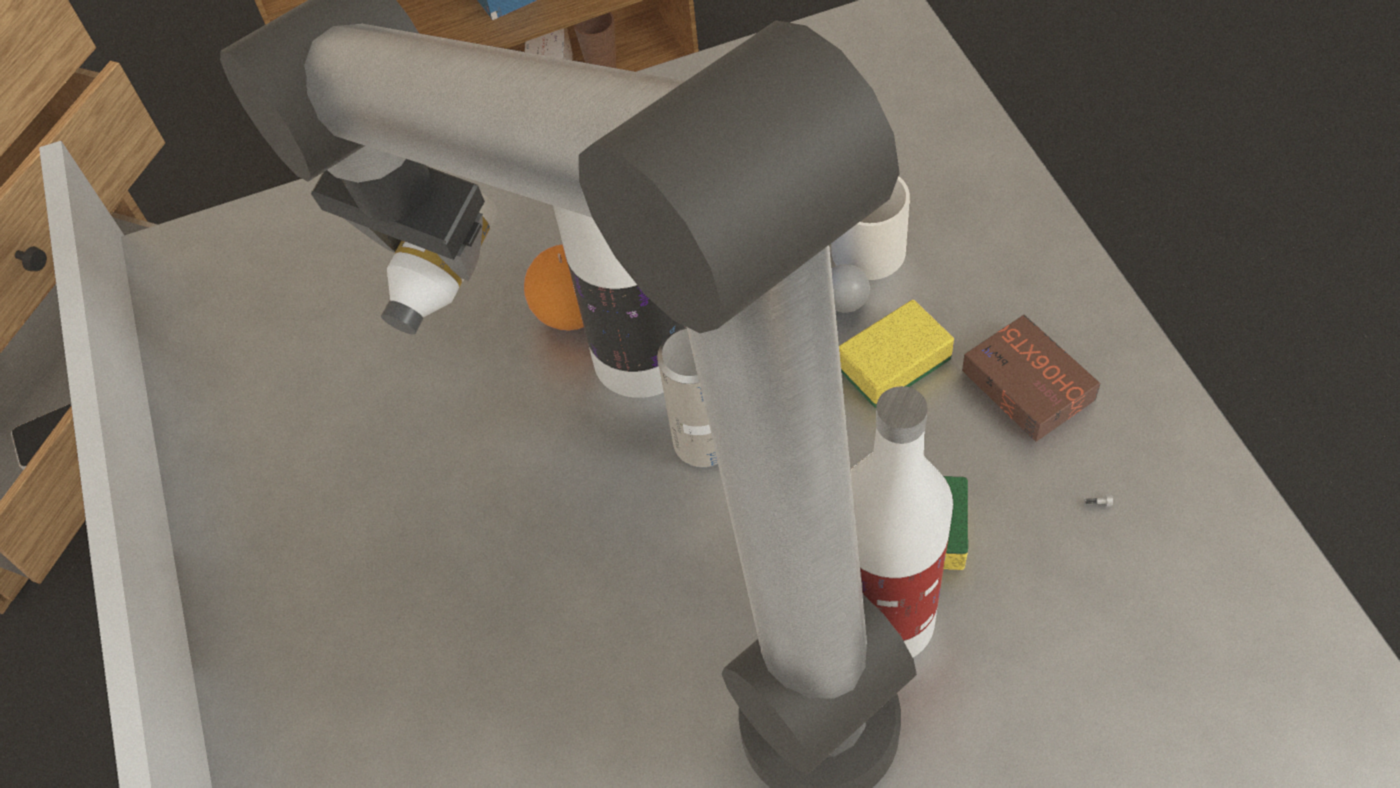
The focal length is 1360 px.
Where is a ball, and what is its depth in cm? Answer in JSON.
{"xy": [849, 287], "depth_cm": 118.6}
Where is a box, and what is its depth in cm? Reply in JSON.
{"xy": [1030, 377], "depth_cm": 113.4}
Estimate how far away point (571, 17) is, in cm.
210.2
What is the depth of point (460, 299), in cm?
126.3
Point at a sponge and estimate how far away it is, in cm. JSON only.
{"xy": [895, 351], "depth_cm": 115.3}
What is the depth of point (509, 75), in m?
0.641
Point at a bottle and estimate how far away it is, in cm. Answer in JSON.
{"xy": [902, 519], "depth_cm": 86.4}
